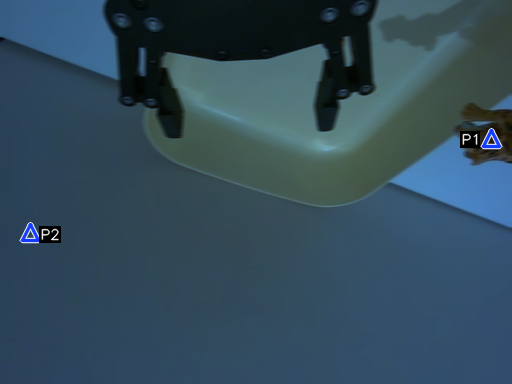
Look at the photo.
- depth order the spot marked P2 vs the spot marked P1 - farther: The spot marked P2
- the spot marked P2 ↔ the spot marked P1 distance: 292 mm
